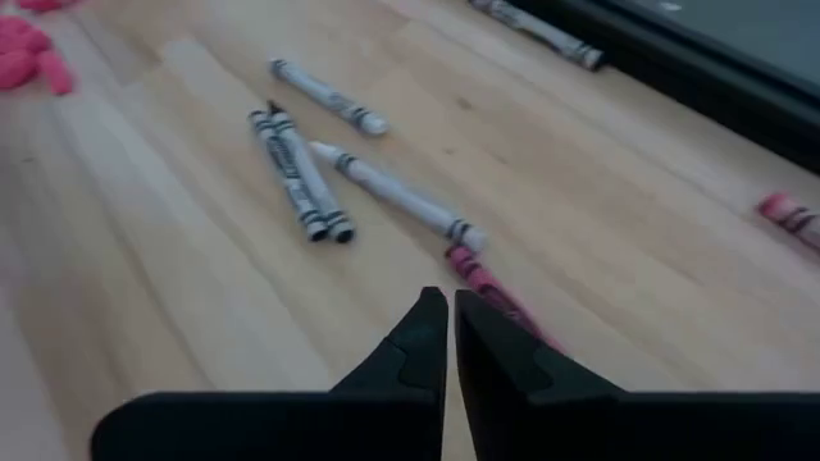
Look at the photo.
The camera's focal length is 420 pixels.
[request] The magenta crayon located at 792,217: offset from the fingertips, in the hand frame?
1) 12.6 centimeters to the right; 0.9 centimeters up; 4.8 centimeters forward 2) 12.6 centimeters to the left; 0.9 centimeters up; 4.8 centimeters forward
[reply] 1) 12.6 centimeters to the right; 0.9 centimeters up; 4.8 centimeters forward
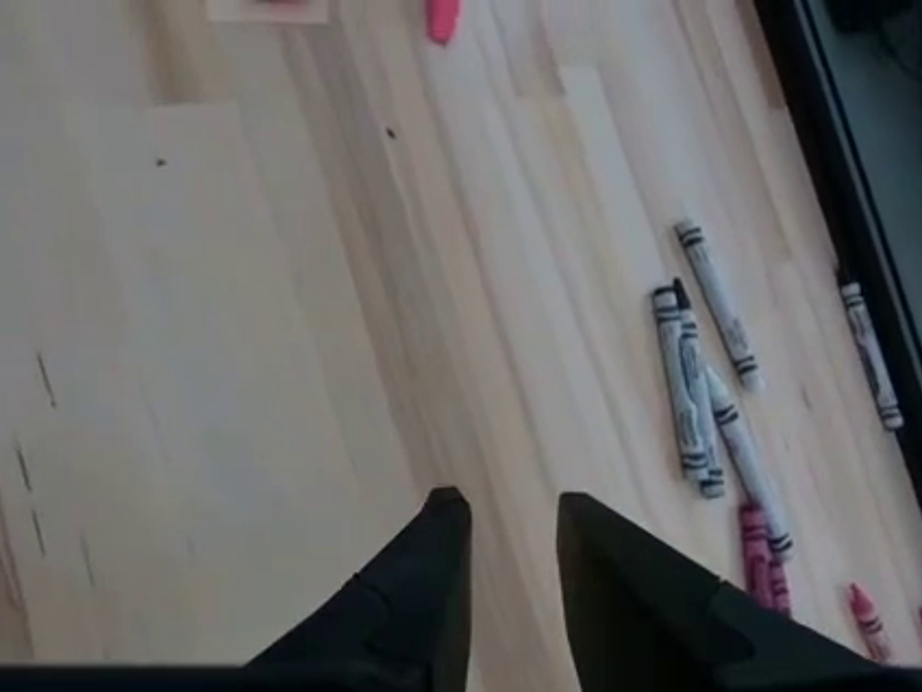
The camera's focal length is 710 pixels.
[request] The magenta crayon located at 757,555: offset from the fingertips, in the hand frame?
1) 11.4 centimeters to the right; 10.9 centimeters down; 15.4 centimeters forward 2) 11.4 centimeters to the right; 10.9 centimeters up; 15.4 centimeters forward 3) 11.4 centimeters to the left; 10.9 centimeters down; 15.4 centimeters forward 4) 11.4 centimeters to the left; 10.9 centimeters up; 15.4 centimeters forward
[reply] 1) 11.4 centimeters to the right; 10.9 centimeters down; 15.4 centimeters forward
